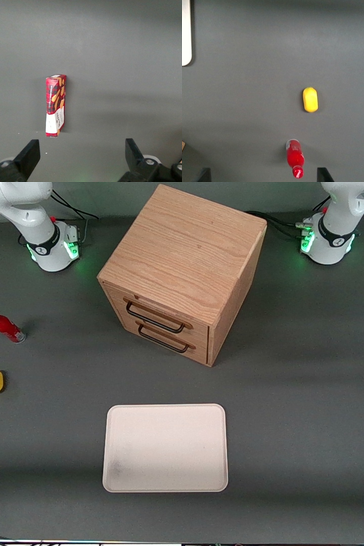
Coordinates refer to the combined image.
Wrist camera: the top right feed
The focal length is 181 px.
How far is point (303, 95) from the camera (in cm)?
59.3
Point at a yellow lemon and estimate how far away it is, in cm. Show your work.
Position in the image: (310, 99)
Edge pixels: (308, 87), (311, 112)
Size in pixels = sqrt((311 - 308)^2 + (112 - 87)^2) = 25 px
True size: about 8.6 cm
Depth = focal length * true size / size in pixels = 181 * 8.6 / 25 = 62.3 cm
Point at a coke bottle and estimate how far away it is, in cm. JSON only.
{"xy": [295, 158], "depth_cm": 52.3}
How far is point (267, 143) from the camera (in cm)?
65.4
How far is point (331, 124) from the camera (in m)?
0.64
